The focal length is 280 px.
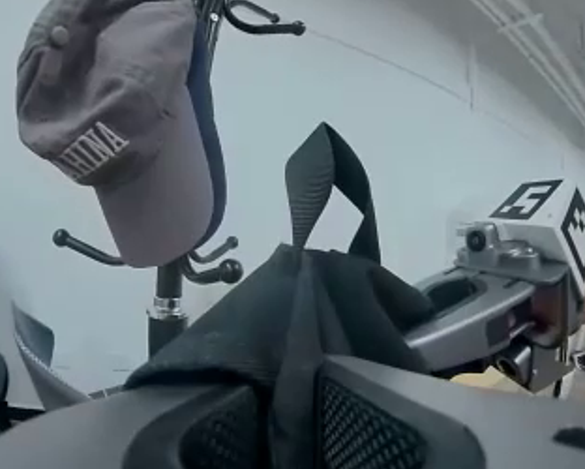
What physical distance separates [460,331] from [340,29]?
176.8cm

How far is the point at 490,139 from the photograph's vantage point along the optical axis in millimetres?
2000

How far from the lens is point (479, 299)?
0.553 feet

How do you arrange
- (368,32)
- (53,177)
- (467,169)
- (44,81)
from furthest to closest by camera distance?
(467,169) → (368,32) → (53,177) → (44,81)

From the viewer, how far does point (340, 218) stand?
5.103 ft

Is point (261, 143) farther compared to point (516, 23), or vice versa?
point (516, 23)

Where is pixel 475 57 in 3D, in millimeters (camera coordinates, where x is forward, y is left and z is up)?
(1836, -1527, 1434)

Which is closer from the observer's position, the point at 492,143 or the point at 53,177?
the point at 53,177

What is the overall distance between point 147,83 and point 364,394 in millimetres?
215

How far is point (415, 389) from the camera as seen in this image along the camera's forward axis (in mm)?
77

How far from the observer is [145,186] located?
203 millimetres

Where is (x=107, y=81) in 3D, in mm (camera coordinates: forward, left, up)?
(155, 127, 103)

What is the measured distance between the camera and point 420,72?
1642mm

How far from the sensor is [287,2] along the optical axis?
125.4cm

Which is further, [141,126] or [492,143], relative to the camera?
[492,143]

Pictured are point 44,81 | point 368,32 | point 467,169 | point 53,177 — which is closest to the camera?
point 44,81

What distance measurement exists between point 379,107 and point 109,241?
5.264 feet

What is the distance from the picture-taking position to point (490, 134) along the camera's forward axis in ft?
6.54

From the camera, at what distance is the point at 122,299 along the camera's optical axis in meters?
1.14

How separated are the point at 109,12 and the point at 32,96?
9.6 cm

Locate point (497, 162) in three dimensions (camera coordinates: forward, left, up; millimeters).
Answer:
(2061, -1758, 586)

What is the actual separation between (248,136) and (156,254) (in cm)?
117.3

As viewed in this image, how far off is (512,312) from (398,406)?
0.14m
